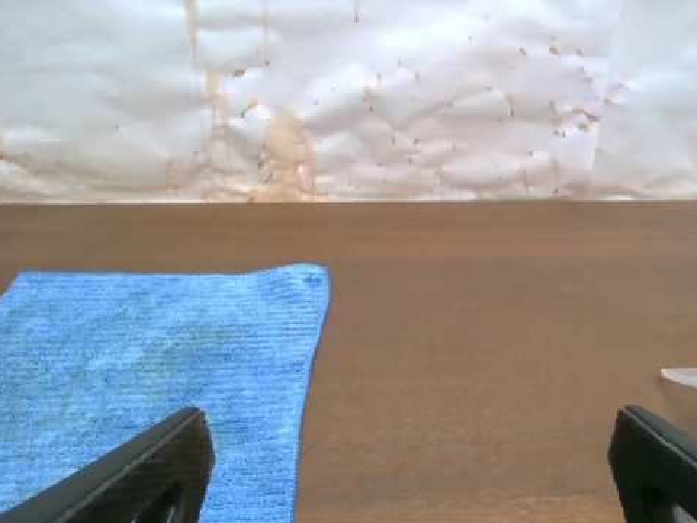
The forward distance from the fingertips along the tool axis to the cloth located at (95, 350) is 0.201 m.
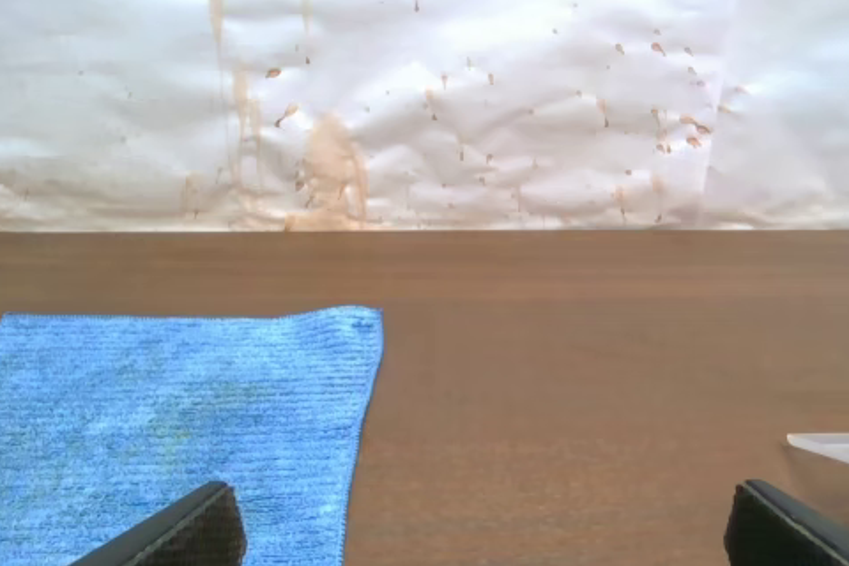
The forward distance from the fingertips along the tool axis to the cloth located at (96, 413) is 0.199 m.
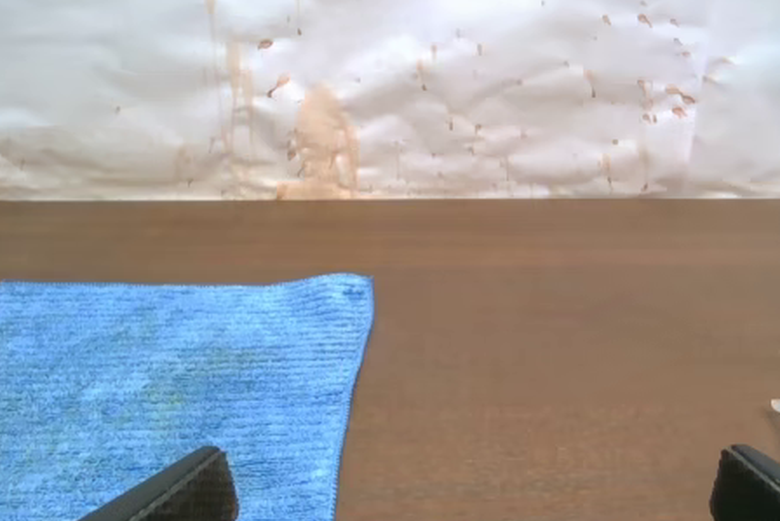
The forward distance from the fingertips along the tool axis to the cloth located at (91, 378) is 0.199 m.
